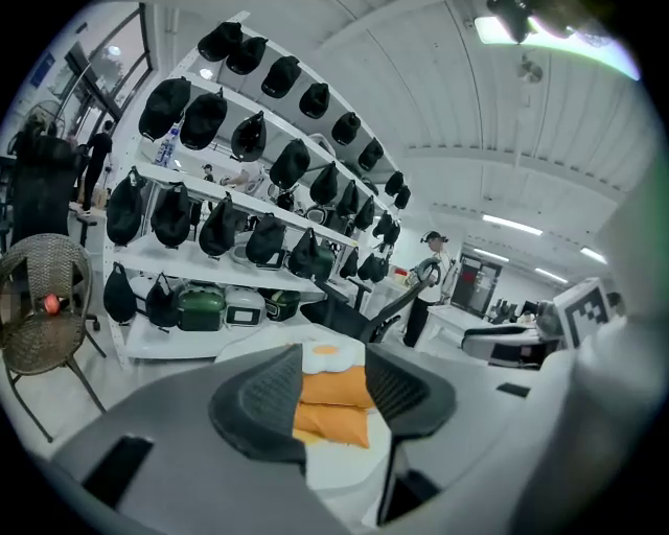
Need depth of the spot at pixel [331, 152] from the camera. 1065 millimeters.
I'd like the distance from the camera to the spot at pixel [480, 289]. 4222 millimeters.
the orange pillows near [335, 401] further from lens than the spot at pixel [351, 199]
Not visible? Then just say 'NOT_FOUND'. No.
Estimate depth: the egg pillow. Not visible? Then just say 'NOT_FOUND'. 629 millimeters.
